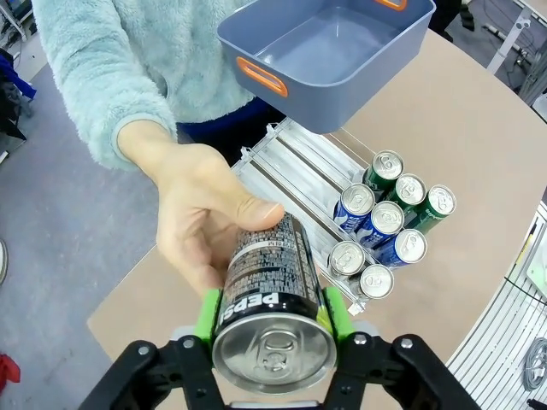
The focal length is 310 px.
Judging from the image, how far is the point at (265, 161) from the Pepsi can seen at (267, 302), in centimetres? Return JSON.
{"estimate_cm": 54.0}
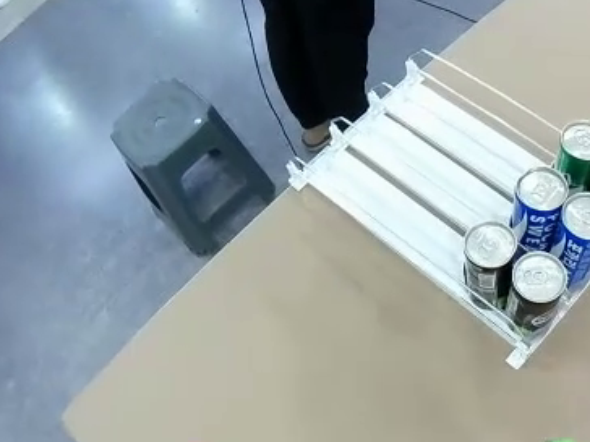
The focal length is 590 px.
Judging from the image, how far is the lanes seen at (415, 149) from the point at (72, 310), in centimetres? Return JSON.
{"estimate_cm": 151.1}
